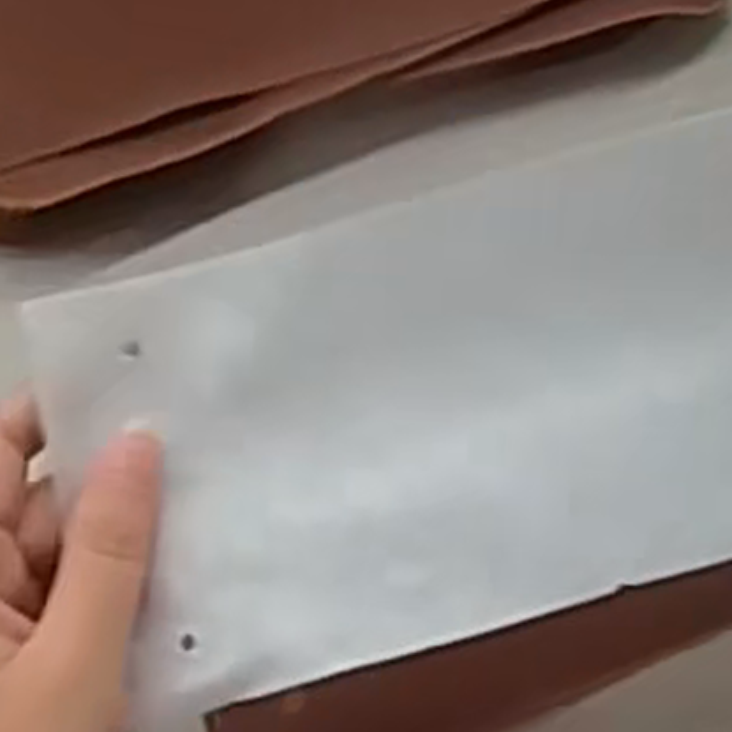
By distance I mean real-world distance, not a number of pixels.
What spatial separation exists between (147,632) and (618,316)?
0.138 meters

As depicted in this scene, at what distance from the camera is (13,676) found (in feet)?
1.104

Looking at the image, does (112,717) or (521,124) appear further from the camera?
(521,124)

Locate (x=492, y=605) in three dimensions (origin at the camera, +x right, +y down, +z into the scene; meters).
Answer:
(0.031, 0.057, 0.346)

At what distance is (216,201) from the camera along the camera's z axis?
48.2 cm

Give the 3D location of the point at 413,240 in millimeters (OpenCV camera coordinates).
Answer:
(13, -33, 373)

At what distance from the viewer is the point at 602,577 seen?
1.133 feet

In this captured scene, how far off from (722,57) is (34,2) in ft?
0.773

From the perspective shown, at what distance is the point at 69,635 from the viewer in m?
0.343

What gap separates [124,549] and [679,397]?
140mm

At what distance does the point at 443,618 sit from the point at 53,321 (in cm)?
12.2

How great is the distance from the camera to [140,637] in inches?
13.76

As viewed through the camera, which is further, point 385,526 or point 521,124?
point 521,124

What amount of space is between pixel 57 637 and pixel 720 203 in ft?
0.629

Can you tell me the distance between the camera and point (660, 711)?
41.2 cm

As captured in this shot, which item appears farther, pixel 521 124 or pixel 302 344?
pixel 521 124

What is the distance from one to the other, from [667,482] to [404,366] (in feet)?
0.238

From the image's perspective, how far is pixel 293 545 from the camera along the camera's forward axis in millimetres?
355

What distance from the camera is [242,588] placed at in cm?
35.2

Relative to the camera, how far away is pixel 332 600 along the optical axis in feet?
1.148

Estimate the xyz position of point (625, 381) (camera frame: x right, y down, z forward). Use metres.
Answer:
(0.066, 0.004, 0.358)
